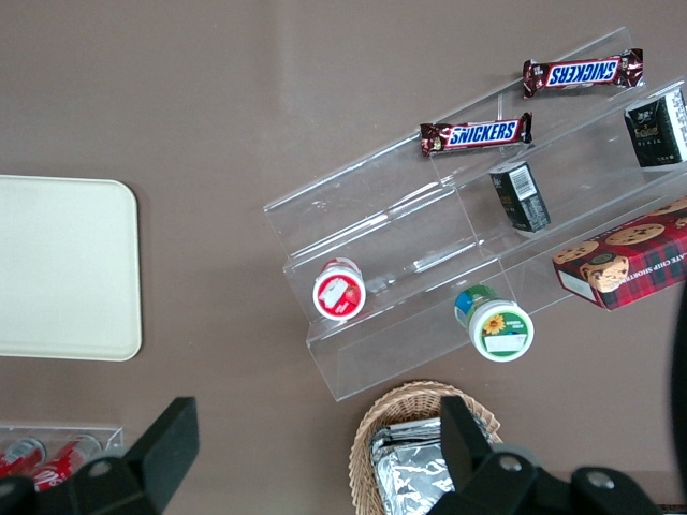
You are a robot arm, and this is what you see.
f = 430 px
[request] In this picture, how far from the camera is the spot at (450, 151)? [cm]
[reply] Close to 53.7 cm.
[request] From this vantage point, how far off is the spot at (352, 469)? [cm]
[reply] Estimated at 60.1 cm.
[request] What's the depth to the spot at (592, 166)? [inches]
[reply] Around 22.0 in.
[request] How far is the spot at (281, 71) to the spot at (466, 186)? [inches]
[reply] Somewhere around 11.1 in.
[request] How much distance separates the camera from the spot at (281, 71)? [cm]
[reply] The camera is 54.6 cm from the spot at (281, 71).
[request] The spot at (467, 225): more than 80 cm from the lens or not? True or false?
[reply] False
